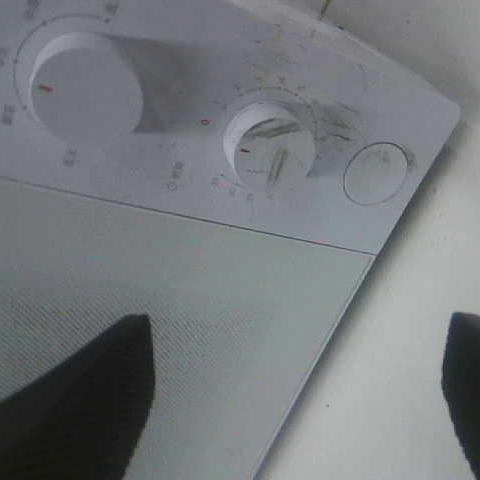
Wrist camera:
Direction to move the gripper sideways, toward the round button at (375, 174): right.
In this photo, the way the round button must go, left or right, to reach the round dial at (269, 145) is left.
